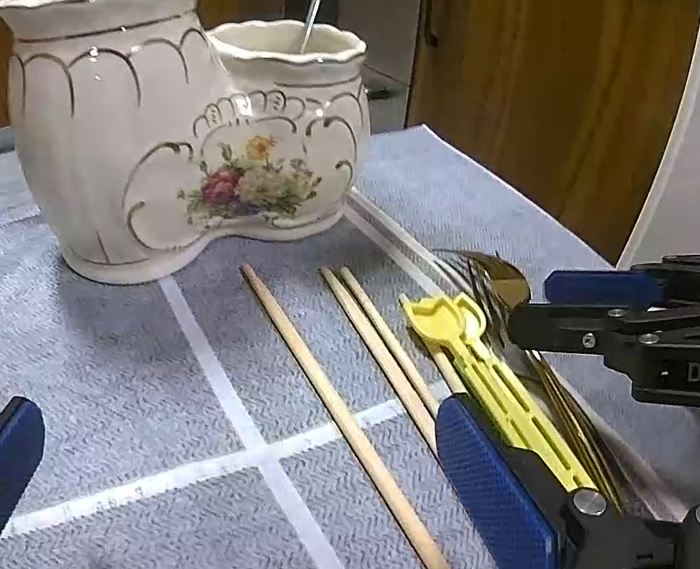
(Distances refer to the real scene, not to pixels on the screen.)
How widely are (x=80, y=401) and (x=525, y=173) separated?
0.60 m

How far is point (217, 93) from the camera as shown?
0.597 ft

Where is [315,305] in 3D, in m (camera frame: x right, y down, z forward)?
(-0.015, 0.009, 0.219)

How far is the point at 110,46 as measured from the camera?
0.14m

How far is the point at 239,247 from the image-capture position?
0.24m

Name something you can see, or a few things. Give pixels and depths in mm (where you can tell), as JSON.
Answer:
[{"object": "yellow plastic utensil", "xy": [488, 374], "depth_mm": 190}, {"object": "grey cloth", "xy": [99, 382], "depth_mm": 167}, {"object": "white double holder", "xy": [178, 144], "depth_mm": 172}, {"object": "metal handle", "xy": [316, 1]}]

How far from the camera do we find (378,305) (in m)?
0.23

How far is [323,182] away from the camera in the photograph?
0.23m

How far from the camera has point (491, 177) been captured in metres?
0.34

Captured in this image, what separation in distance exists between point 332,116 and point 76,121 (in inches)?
4.29

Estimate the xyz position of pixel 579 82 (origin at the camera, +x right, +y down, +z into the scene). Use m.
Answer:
(0.283, -0.226, 0.497)

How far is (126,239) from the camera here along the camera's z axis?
0.19 metres

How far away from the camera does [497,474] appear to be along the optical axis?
3.48 inches

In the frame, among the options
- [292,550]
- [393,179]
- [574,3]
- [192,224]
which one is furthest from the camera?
[574,3]

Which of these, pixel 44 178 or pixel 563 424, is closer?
pixel 44 178

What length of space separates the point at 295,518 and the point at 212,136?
14.6 centimetres

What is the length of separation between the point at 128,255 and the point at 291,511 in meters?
0.13

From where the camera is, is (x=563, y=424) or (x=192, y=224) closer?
(x=563, y=424)
